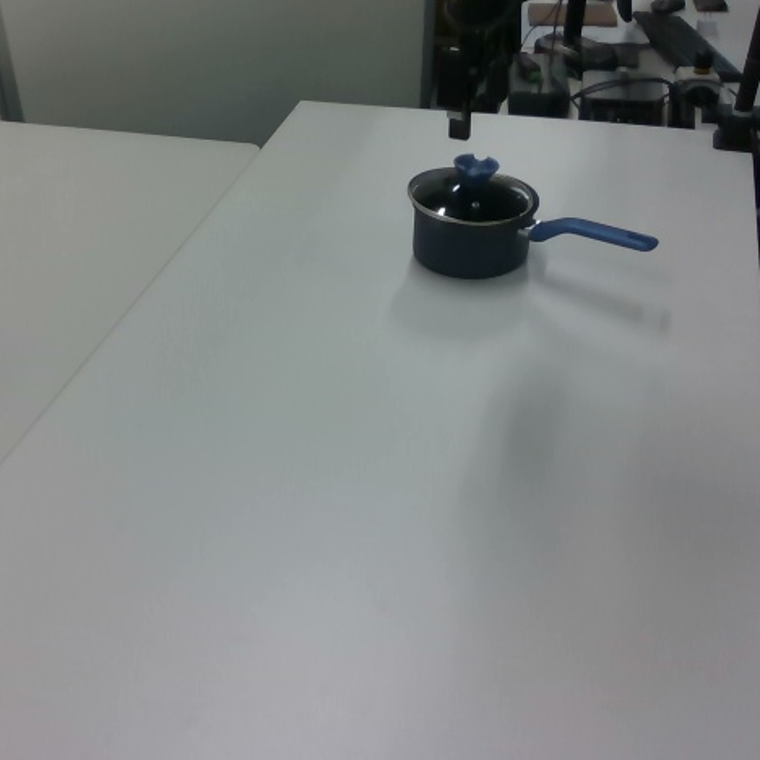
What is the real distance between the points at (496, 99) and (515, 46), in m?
0.059
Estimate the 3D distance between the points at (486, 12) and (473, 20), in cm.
1.4
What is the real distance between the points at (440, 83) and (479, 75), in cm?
4.3
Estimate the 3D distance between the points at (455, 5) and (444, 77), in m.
0.067
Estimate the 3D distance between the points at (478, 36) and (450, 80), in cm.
5.0
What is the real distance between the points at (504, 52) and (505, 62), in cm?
2.5
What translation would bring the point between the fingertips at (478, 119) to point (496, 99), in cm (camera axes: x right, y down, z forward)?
2.5, -2.7, 2.3
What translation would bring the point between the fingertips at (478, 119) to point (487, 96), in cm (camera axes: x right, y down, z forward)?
1.7, -3.2, 2.6
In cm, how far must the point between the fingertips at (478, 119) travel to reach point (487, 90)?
4.6
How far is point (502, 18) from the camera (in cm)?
95.7
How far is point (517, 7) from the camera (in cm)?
96.2
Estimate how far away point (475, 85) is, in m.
0.993
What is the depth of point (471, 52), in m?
0.976
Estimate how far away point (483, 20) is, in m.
0.957
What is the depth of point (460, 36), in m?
0.976
